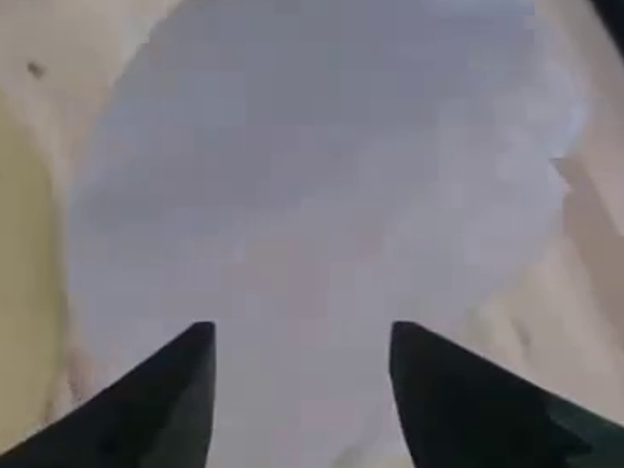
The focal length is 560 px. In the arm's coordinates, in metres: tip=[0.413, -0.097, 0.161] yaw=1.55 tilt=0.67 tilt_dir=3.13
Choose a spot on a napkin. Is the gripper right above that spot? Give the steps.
Napkin: at (296, 191)
Going straight down, the gripper lands at: (272, 389)
Gap right in the picture ≈ 0.014 m
Gap up in the picture ≈ 0.098 m
Picture right, in the arm's axes = (cos(yaw), sin(yaw)) = (cos(1.55), sin(1.55)) = (0.021, 1.000)
Picture up, in the arm's axes = (-sin(yaw), cos(yaw)) = (-1.000, 0.021)
Move = gap right × picture right + gap up × picture up = 0.014 × (0.021, 1.000) + 0.098 × (-1.000, 0.021) = (-0.098, 0.016) m
Goal = tip + move = (0.413, -0.097) + (-0.098, 0.016) = (0.315, -0.081) m
Distance to move = √((-0.098)² + 0.016²) = 0.099 m
Lined up (within 0.02 m)? 0.099 ≥ 0.02, so no
